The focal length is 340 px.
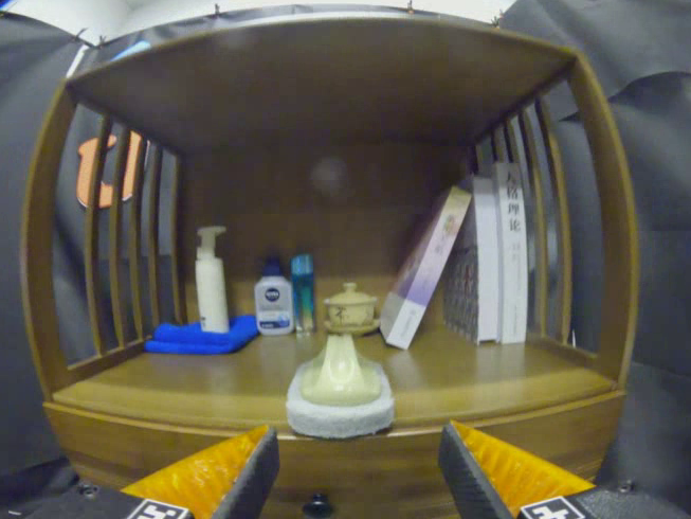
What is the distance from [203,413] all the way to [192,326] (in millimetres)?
287

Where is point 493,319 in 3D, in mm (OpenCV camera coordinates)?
(190, 84, 402)

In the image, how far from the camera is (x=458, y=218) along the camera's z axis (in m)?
0.415

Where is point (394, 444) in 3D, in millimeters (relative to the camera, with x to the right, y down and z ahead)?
(32, 141, 194)

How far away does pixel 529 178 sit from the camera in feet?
1.246

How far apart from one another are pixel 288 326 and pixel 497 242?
34.5 cm

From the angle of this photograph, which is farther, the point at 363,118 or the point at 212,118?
the point at 363,118

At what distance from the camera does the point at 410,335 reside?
40.7 centimetres

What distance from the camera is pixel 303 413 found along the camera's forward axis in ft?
0.630

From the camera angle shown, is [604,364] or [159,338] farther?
[159,338]

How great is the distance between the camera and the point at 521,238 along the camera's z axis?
0.397 meters

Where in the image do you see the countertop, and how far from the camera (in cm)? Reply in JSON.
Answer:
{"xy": [494, 375], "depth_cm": 28.2}

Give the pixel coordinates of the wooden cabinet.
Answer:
(601, 258)

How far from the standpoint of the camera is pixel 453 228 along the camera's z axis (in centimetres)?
41.5

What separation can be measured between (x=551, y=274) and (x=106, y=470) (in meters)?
0.554

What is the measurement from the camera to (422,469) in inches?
7.58

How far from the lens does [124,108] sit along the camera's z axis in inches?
12.98

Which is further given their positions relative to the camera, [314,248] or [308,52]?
[314,248]

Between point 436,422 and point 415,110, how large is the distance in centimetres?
44.3
